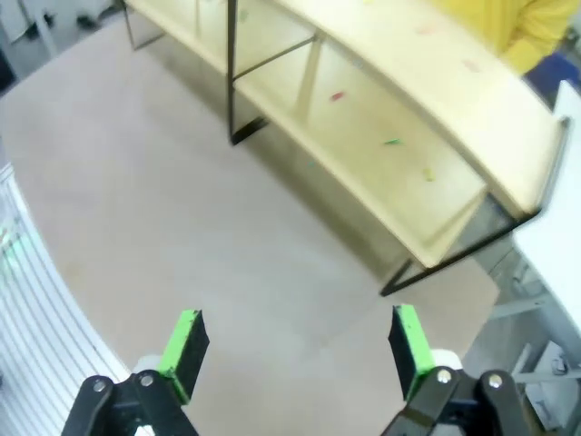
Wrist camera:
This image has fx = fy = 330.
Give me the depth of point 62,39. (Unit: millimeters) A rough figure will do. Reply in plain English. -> Roughly 1773 mm.
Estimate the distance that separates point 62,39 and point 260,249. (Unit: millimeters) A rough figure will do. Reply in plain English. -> About 2537 mm, straight-line.
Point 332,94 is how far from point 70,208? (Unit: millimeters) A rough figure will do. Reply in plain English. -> roughly 513 mm
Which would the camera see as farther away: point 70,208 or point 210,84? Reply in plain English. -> The farther one is point 210,84.
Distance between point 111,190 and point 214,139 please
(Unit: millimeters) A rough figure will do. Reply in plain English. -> Approximately 223 mm.
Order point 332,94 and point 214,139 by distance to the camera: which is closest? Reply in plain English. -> Point 332,94 is the nearer one.
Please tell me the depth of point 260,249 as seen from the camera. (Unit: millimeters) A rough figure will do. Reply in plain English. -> Looks like 548 mm.
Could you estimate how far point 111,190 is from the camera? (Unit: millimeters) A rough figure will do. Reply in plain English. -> About 547 mm.
